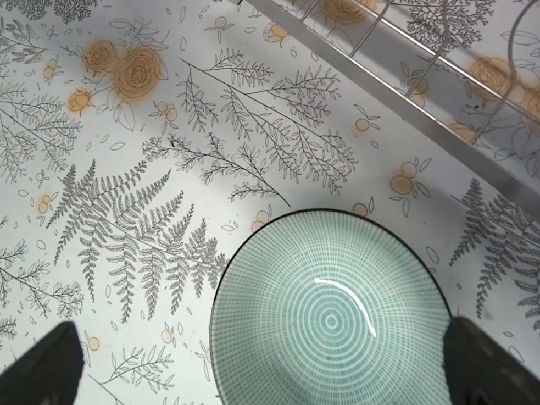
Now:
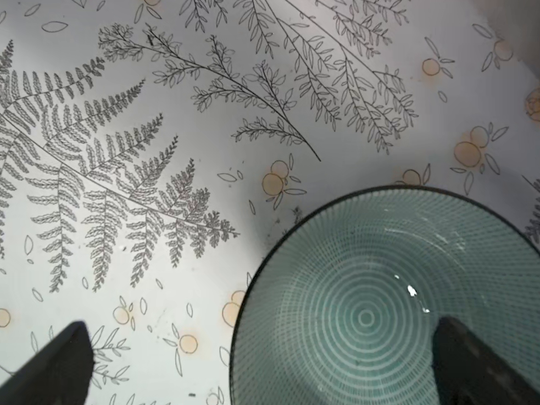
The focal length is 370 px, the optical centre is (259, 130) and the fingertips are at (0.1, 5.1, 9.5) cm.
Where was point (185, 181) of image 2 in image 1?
[200, 234]
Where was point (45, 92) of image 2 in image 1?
[113, 188]
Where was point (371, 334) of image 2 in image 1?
[337, 334]
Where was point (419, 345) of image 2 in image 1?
[374, 340]
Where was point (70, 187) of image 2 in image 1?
[130, 248]
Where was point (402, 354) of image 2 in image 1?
[362, 348]
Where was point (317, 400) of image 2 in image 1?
[298, 388]
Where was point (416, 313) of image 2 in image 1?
[367, 315]
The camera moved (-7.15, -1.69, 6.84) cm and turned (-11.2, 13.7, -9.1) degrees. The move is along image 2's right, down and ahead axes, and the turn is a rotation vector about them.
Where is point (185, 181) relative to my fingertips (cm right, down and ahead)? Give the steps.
Match in image 1: (200, 234)
Lens distortion: small
Corrected for the turn = (200, 234) rotated by (11.2, -13.7, 9.1) degrees = (97, 146)
Parallax in x = 97 − 185 = -88 px
Pixels from centre = 97 − 259 = -162 px
Depth = (focal length × move right − pixels from centre × move ahead) / parallax = (370 × (-7.15) − (-162) × 6.84) / (-88) = (-2645.5 − (-1108.08)) / (-88) = -1537.42 / (-88) = 17.5 cm
Right of the camera = (x − centre x) × depth / focal length = (185 − 259) × 17.5 / 370 = -3.5 cm
Down from the camera = (y − centre y) × depth / focal length = (181 − 130) × 17.5 / 370 = 2.4 cm
Offset = (right, down, depth) − fingertips = (-3.5, 2.4, 17.5) − (0.1, 5.1, 9.5) = (-3.6, -2.7, 8.0) cm
If I closed now, would that point be between the fingertips? no
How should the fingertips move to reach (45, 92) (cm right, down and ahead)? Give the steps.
Match in image 1: (113, 188)
Lens distortion: small
Corrected for the turn = (113, 188) rotated by (11.2, -13.7, 9.1) degrees = (-4, 83)
Parallax in x = -4 − 45 = -49 px
Pixels from centre = -4 − 259 = -263 px
Depth = (focal length × move right − pixels from centre × move ahead) / parallax = (370 × (-7.15) − (-263) × 6.84) / (-49) = (-2645.5 − (-1798.92)) / (-49) = -846.58 / (-49) = 17.3 cm
Right of the camera = (x − centre x) × depth / focal length = (45 − 259) × 17.3 / 370 = -10.0 cm
Down from the camera = (y − centre y) × depth / focal length = (92 − 130) × 17.3 / 370 = -1.8 cm
Offset = (right, down, depth) − fingertips = (-10.0, -1.8, 17.3) − (0.1, 5.1, 9.5) = (-10.1, -6.9, 7.8) cm
If I closed now, would that point be between the fingertips? no
